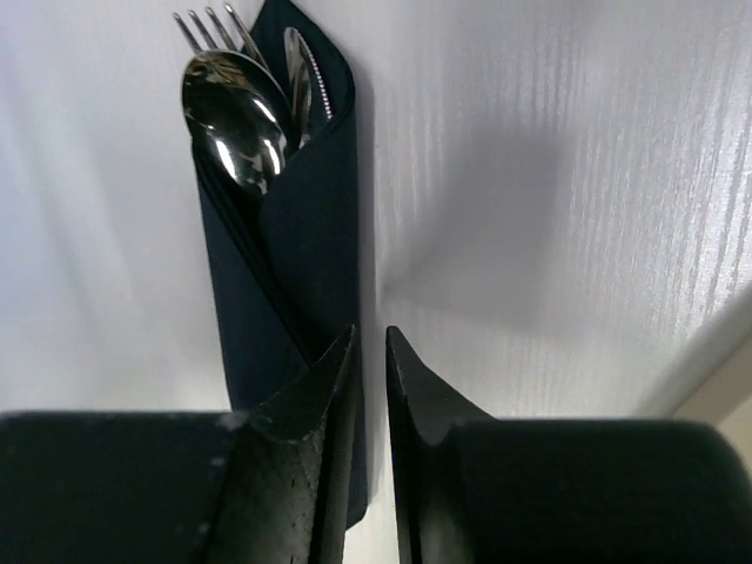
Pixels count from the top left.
### Looking down the gripper's axis, how far ahead of the tips is the black paper napkin seen at (283, 259), in centimetres? Number only.
2.2

### Must the end effector translate rightward to align with the black paper napkin seen at (283, 259)?
no

### Is the shiny spoon bowl seen at (236, 108) still farther away than 11 cm along the line the tool tip is pointing?
no

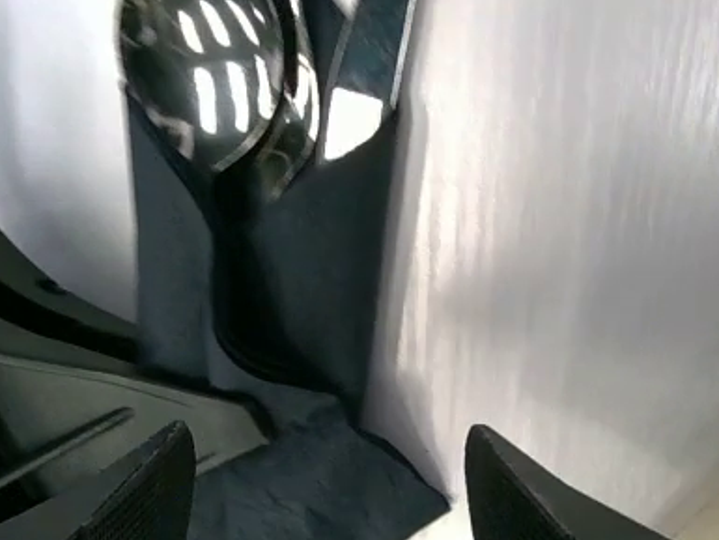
### Looking down the gripper's axis, how far ahead of the tips is the matte black paper napkin seen at (258, 305), in centimetres? Number only.
4.8

### Must the end effector translate rightward to align with the matte black paper napkin seen at (258, 305)?
no

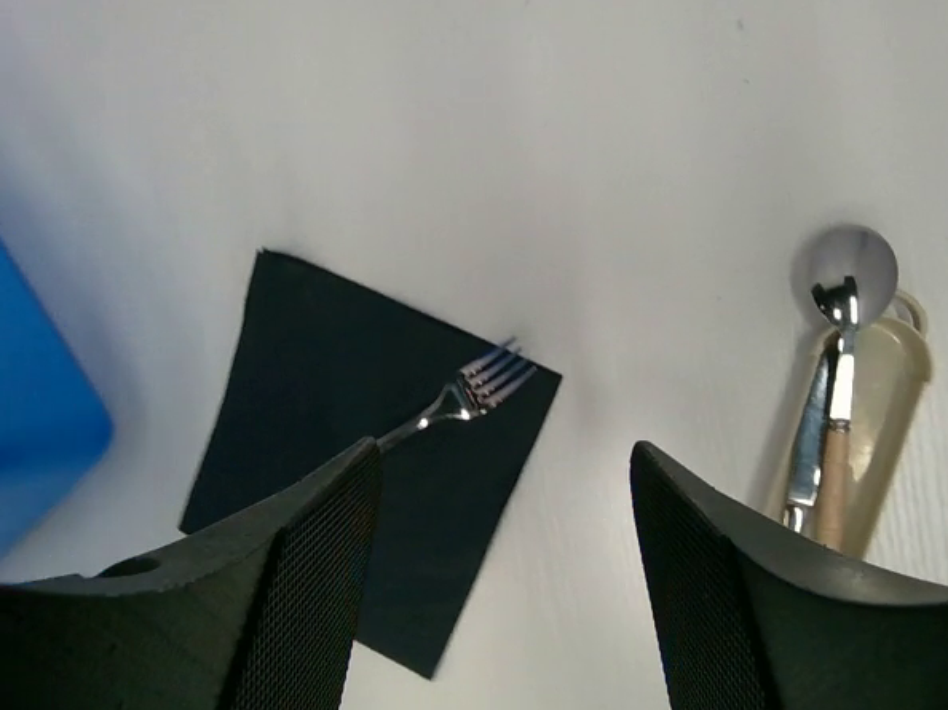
### Looking down the gripper's axis, how far ahead of the tips is the spoon seen at (853, 275), in centimetres? Number only.
14.1

### Must the end effector translate rightward to align with the silver fork seen at (484, 385)?
no

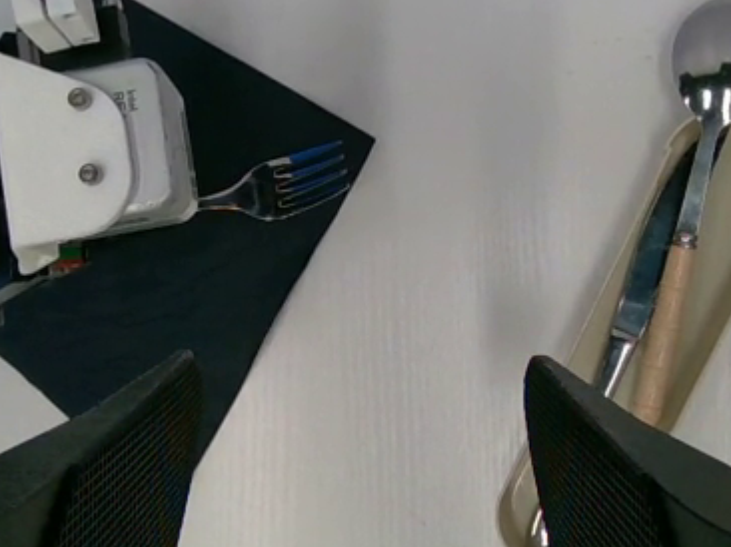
### Looking down the gripper's axis, how far ahead of the tips is the spoon seen at (726, 52), in centimetres? Number only.
16.9

### Must the end effector translate rightward to align with the spoon seen at (726, 52)?
yes

